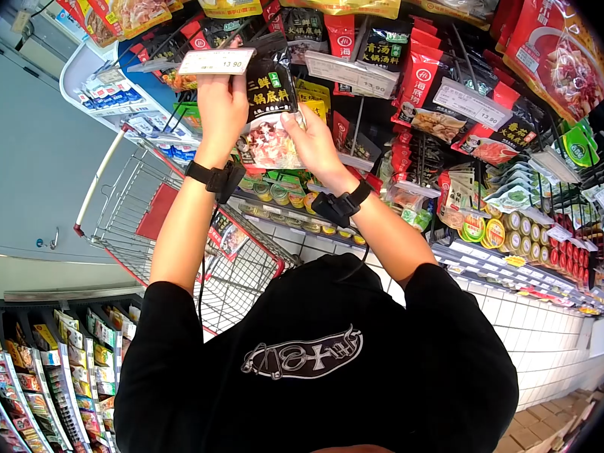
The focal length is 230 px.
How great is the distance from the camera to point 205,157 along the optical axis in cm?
29.5

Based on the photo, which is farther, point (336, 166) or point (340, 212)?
point (340, 212)

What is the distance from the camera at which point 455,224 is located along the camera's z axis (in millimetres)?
594

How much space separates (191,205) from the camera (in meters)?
0.301

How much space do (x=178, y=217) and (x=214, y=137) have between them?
123mm

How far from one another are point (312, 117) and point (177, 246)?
273mm

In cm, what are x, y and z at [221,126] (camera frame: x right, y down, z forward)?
(-10.5, -13.3, 27.8)

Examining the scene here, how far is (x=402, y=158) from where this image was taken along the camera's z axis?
0.514 metres

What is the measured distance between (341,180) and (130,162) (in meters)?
0.809

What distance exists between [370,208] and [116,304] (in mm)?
1863

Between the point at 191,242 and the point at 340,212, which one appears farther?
the point at 340,212

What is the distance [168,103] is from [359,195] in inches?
27.24

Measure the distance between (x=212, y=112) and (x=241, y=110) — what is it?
3.9 cm

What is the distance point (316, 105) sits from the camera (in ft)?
1.870

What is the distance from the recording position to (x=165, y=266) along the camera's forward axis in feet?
0.962

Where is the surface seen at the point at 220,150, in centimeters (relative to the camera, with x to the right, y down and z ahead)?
(-11.1, -10.5, 29.4)

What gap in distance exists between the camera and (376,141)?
0.829 m

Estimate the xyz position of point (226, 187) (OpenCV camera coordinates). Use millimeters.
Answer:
(-121, -63, 356)

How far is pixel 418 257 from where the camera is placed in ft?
1.084

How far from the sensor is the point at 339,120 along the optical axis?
575 millimetres
